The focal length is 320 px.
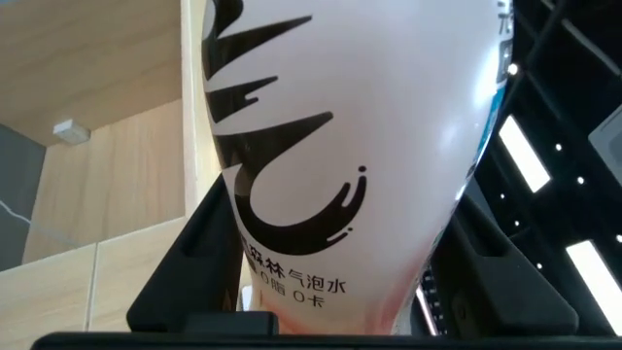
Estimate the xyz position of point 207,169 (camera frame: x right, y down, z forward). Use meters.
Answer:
(-0.147, -0.007, 0.467)

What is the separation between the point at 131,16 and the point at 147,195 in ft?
1.94

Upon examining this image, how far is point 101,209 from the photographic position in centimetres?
119.1

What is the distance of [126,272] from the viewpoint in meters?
0.38

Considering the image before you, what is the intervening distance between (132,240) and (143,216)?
2.598ft

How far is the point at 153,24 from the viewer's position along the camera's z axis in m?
0.99

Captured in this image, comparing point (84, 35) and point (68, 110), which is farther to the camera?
point (68, 110)

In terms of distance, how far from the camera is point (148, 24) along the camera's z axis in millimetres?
983

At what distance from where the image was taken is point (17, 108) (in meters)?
1.12

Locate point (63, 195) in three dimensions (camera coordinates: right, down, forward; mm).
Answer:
(-1005, 87, 1300)

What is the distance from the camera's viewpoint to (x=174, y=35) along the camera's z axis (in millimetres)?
1032

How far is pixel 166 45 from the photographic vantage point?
41.48 inches

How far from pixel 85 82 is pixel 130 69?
0.532ft

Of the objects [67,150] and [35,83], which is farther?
[67,150]

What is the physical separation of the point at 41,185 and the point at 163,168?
50.4 centimetres

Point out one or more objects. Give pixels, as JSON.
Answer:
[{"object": "bottle", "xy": [339, 146]}]

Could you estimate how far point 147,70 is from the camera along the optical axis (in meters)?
1.11
